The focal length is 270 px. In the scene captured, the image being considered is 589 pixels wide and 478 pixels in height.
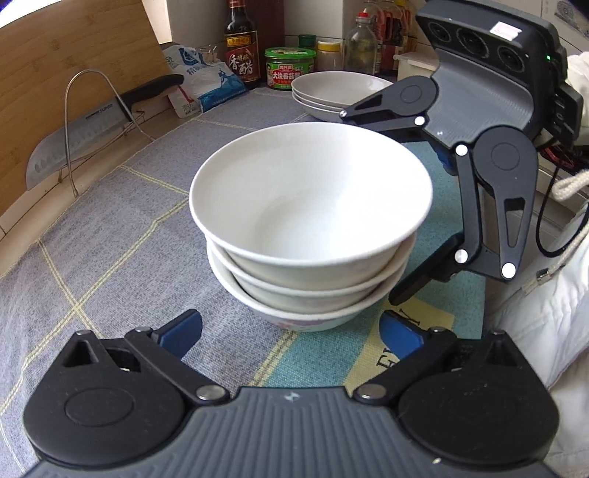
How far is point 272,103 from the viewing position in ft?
1.395

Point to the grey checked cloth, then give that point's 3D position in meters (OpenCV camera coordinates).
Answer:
(122, 235), at (-0.160, -0.011, 0.224)

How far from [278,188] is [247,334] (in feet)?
0.304

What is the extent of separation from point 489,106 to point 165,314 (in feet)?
0.828

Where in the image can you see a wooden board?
(74,55)

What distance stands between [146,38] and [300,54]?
0.287 meters

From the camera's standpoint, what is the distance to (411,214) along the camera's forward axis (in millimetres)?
117

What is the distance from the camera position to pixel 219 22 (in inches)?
17.73

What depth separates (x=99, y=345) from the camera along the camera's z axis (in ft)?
0.242

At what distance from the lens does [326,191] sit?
0.167 metres

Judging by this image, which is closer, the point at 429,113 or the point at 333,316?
the point at 333,316

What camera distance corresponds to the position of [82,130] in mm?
261

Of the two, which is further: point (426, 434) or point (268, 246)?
point (268, 246)

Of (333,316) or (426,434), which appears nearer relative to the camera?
(426,434)

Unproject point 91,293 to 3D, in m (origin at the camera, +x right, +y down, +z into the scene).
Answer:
(-0.166, 0.039, 0.182)

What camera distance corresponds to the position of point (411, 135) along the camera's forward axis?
166 mm

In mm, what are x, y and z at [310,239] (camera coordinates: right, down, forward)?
(11, -4, 162)

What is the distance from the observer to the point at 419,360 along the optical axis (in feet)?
0.246

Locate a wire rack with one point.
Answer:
[85, 135]

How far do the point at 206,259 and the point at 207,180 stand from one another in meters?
0.086
